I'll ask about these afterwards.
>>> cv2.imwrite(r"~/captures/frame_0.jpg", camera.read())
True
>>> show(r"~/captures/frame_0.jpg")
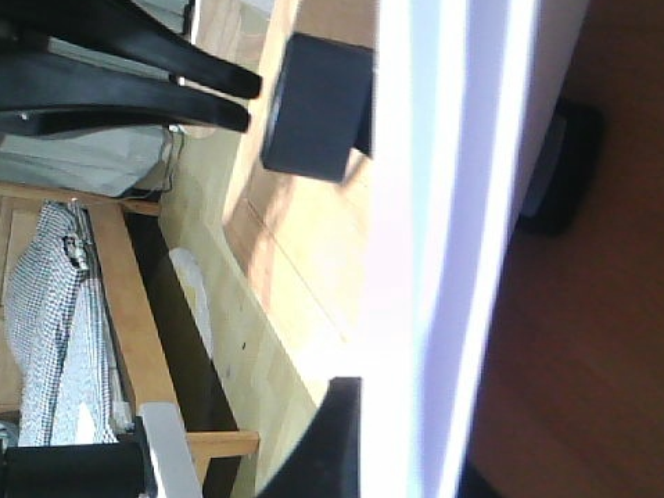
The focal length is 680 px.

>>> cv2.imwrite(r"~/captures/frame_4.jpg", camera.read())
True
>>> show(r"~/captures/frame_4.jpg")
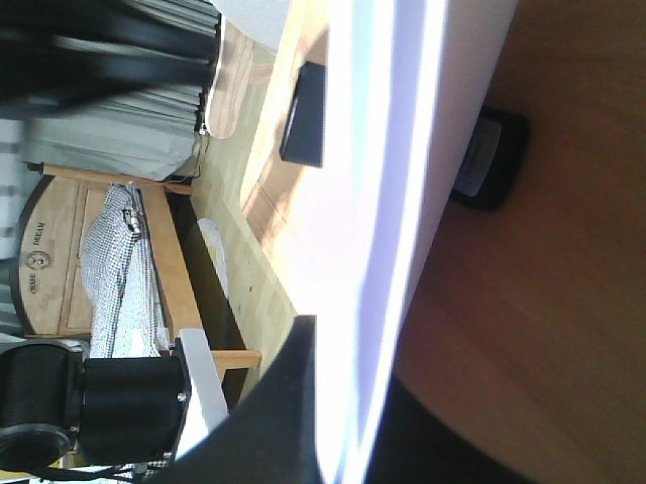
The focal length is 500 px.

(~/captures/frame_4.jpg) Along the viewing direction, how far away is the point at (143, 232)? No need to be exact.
about 225 cm
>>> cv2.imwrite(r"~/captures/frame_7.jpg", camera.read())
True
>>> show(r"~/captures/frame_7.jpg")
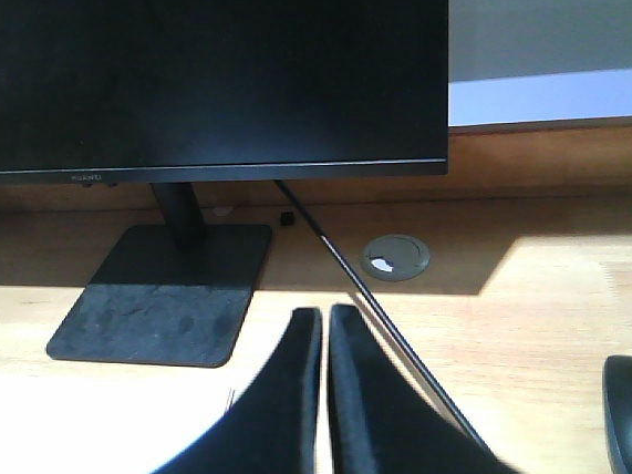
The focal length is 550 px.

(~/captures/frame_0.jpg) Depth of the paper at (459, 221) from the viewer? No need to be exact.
about 6 cm
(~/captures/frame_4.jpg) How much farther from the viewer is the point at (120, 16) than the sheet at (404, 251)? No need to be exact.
about 10 cm
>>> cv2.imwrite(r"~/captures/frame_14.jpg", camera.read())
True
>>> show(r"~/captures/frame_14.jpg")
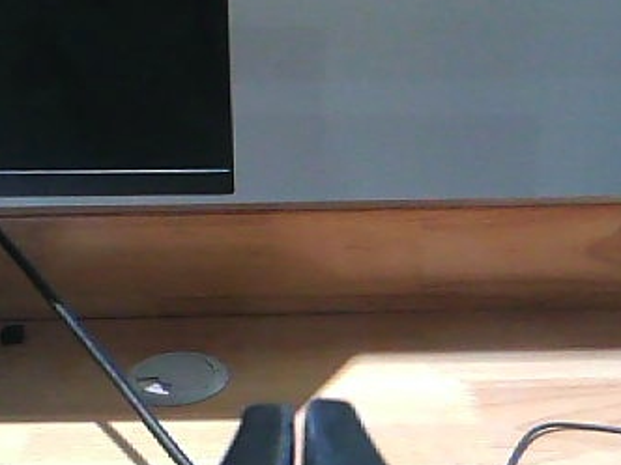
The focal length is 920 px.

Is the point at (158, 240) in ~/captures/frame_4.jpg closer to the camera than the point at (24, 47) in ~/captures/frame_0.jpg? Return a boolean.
false
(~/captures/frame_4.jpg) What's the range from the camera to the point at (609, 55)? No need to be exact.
about 16 cm
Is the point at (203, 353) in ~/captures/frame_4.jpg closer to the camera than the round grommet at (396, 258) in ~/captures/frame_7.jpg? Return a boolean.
true
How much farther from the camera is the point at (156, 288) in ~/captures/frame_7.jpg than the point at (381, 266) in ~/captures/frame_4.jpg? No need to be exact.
48 cm
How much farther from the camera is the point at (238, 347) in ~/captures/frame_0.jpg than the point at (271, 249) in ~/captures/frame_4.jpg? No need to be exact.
160 cm
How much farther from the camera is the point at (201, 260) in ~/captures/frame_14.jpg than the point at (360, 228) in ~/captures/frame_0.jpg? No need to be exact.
37 cm
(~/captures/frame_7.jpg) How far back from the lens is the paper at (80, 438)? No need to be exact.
about 43 cm
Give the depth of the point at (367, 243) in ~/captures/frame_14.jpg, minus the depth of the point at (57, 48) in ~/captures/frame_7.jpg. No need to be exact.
30 cm
